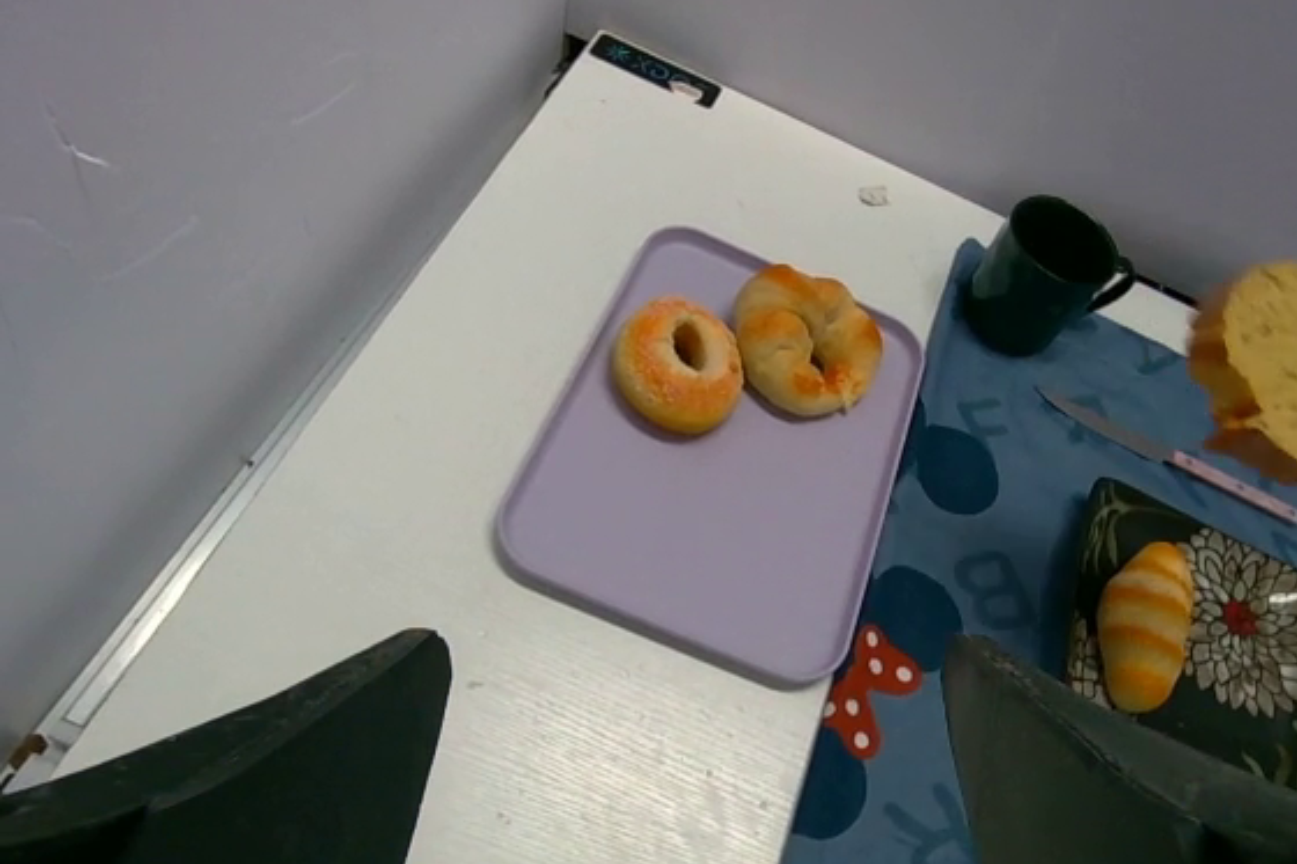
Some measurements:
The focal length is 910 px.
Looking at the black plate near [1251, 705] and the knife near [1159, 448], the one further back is the knife.
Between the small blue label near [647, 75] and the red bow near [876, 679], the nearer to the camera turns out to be the red bow.
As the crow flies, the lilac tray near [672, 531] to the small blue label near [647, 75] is 42.8 cm.
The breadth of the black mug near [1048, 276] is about 8.5 cm.
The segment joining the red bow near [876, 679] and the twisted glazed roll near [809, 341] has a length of 23.3 cm.
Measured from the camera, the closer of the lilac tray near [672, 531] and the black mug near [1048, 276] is the lilac tray.
